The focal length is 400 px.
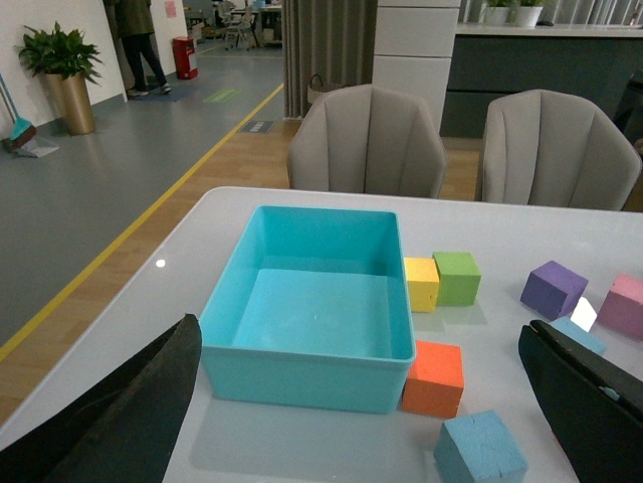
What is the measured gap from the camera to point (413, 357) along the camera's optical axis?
1.309 feet

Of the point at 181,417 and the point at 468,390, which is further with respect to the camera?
the point at 468,390

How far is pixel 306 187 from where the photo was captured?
1034 mm

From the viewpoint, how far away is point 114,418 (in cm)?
6.6

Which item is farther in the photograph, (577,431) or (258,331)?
(258,331)

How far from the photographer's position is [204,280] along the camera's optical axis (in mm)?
684

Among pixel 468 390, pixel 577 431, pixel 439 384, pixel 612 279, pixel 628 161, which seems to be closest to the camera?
pixel 577 431

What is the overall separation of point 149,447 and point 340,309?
1.772 ft

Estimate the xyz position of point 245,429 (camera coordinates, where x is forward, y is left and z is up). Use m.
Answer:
(0.449, 0.084, -0.204)

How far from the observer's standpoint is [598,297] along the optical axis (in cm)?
64.1

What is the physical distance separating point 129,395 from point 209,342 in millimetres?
413

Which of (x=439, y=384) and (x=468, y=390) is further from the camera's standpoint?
(x=468, y=390)

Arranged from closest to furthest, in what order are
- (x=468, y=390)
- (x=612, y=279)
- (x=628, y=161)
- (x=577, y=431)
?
(x=577, y=431), (x=468, y=390), (x=612, y=279), (x=628, y=161)

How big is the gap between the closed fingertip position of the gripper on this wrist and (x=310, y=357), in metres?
0.320

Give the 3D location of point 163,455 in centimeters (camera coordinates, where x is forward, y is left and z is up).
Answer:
(8.3, 3.3, -4.4)

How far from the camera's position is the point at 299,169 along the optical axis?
101.2cm

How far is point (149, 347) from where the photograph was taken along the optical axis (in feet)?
0.279

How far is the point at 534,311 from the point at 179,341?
637 millimetres

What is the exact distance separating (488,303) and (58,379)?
2.018 ft

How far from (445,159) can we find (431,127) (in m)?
0.086

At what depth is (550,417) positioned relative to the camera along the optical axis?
0.090 meters

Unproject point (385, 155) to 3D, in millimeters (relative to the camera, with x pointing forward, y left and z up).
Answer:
(1016, -164, 232)

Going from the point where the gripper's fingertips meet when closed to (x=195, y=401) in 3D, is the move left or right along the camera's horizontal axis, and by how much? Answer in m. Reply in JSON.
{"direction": "left", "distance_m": 0.159}

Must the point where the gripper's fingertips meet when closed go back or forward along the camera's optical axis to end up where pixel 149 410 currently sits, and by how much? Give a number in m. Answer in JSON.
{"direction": "back", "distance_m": 0.025}

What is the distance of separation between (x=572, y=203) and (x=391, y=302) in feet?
2.358

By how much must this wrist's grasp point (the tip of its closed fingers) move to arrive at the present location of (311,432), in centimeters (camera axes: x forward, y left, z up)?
(34.3, 1.8, -18.4)

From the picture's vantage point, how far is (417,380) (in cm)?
43.0
